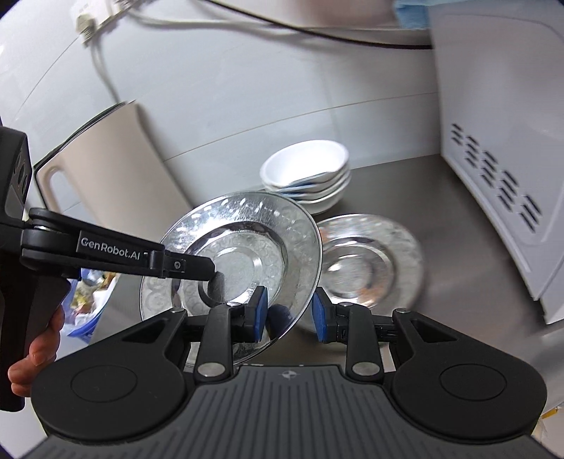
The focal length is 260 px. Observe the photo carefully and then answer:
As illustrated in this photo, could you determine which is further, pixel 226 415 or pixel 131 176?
pixel 131 176

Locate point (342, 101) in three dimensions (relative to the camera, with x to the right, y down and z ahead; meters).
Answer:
(0.074, -0.189, 0.321)

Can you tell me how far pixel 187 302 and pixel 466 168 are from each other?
13.39 inches

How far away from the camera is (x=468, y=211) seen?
0.983 feet

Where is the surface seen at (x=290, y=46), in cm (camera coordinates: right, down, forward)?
(0.3, -24.5, 27.0)

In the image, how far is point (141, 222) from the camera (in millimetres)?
329

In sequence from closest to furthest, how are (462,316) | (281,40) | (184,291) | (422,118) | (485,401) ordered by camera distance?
(485,401) → (184,291) → (462,316) → (281,40) → (422,118)

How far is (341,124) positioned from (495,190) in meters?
0.23

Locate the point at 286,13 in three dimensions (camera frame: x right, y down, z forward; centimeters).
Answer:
(-0.3, -27.9, 23.6)

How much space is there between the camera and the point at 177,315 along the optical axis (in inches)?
3.33

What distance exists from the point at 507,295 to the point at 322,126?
12.86 inches

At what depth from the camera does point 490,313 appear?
0.20m

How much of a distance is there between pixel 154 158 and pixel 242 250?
26.5 cm

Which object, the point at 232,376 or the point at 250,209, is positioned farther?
the point at 250,209

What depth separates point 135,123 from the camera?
11.83 inches

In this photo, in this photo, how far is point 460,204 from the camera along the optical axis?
310 millimetres

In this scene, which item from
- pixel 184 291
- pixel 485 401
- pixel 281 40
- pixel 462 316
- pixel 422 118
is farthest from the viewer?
pixel 422 118

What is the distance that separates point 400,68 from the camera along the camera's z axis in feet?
0.90

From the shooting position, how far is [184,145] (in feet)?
1.23

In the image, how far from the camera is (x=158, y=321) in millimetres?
80

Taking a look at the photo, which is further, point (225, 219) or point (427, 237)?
point (427, 237)

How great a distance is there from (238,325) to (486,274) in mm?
279

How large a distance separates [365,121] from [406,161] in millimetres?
101
